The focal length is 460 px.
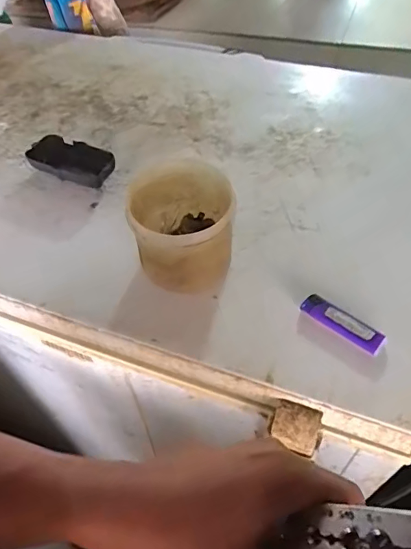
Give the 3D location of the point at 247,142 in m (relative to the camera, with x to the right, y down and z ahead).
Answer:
(0.053, -0.167, 0.586)

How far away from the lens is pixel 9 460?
27.2 cm

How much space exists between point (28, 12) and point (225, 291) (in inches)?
74.08

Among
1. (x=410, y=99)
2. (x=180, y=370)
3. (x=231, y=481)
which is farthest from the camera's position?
(x=410, y=99)

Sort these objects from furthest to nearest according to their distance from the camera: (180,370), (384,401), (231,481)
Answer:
1. (180,370)
2. (384,401)
3. (231,481)

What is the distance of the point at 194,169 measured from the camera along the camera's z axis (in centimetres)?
43.1

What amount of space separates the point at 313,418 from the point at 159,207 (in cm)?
24.4

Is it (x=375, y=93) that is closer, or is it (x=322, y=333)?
(x=322, y=333)

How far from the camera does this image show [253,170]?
56.0 centimetres

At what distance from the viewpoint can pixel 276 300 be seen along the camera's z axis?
0.44 meters

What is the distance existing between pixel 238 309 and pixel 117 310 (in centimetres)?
11.6

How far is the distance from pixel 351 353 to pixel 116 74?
0.57 meters

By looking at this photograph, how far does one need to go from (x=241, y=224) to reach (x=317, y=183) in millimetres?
115

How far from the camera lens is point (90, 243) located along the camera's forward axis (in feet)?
1.76

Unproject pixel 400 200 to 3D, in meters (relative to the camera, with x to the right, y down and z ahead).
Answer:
(0.223, -0.085, 0.534)

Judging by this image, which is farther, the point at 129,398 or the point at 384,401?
the point at 129,398

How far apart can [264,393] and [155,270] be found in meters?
0.15

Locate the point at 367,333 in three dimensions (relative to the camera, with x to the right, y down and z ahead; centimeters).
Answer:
(14.2, 5.1, 40.8)

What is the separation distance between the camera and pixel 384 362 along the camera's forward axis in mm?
399

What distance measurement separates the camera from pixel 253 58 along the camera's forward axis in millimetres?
759

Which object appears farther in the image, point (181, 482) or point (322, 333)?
point (322, 333)

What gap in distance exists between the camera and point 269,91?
0.65 m

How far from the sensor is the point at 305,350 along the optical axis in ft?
1.34
